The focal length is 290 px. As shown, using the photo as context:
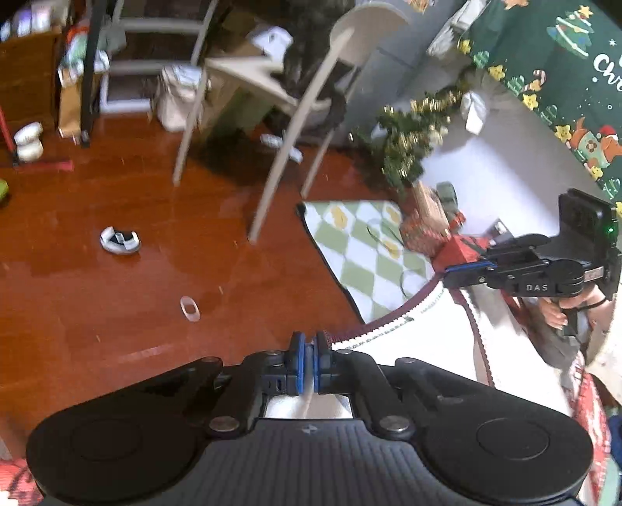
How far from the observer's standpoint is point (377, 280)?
993mm

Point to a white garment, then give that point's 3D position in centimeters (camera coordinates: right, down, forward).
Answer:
(427, 343), at (9.1, 5.5, 20.9)

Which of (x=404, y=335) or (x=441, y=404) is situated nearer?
(x=441, y=404)

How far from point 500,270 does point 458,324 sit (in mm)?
68

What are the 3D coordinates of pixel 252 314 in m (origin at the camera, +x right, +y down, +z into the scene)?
(-0.149, 0.109, 0.731)

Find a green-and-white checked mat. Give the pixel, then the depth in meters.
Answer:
(361,249), 1.050 meters

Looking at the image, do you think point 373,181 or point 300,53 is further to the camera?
point 373,181

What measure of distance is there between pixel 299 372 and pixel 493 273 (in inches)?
9.19

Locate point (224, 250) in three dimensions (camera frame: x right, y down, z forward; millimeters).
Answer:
(-248, -62, 809)

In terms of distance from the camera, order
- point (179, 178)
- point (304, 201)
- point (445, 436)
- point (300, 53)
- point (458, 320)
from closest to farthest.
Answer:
point (445, 436)
point (458, 320)
point (300, 53)
point (179, 178)
point (304, 201)

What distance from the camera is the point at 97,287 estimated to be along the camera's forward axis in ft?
1.875

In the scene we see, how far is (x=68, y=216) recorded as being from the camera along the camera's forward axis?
2.035ft

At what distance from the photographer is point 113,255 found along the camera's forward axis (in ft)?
2.089

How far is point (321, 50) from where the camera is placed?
0.496 metres

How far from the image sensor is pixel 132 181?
79.8 centimetres

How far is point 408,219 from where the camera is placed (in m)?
1.206

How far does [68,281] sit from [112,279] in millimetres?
127

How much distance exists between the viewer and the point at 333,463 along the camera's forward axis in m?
0.048

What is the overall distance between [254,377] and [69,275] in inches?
29.59
